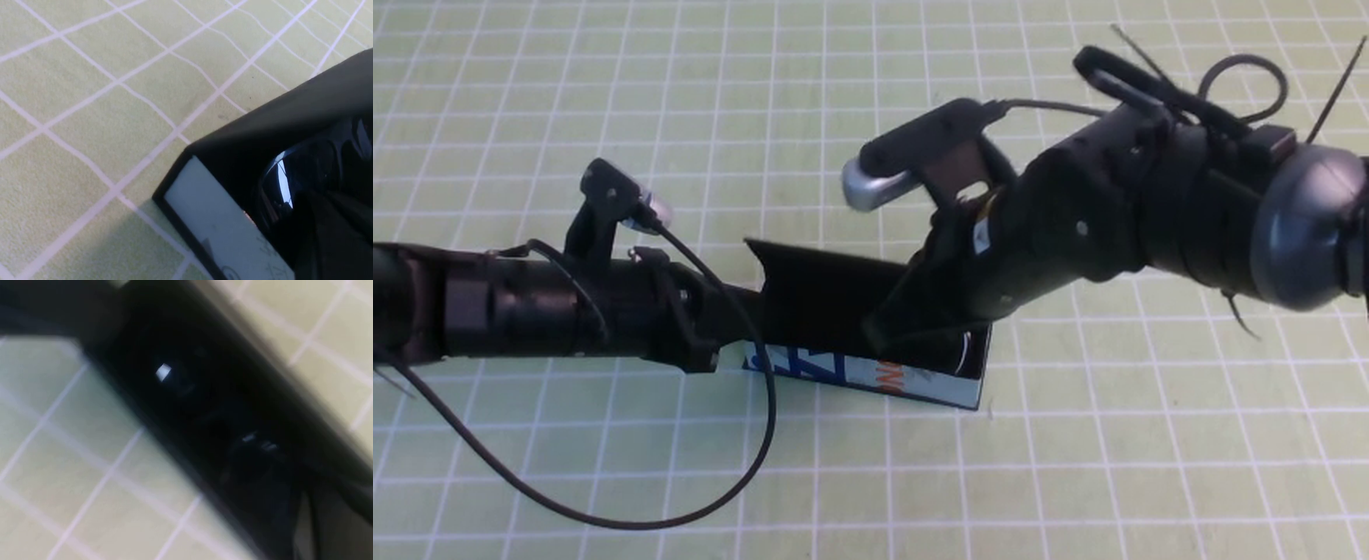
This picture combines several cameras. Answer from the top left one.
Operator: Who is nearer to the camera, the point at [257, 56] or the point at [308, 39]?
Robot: The point at [257, 56], by the look of it.
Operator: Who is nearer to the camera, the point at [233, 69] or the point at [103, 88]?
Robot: The point at [103, 88], by the look of it.
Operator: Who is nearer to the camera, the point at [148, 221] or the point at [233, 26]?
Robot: The point at [148, 221], by the look of it.
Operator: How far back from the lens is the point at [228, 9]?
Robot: Approximately 26.2 cm.
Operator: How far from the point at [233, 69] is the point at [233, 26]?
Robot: Estimated: 4.9 cm.
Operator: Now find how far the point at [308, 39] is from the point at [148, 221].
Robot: Roughly 21.9 cm.
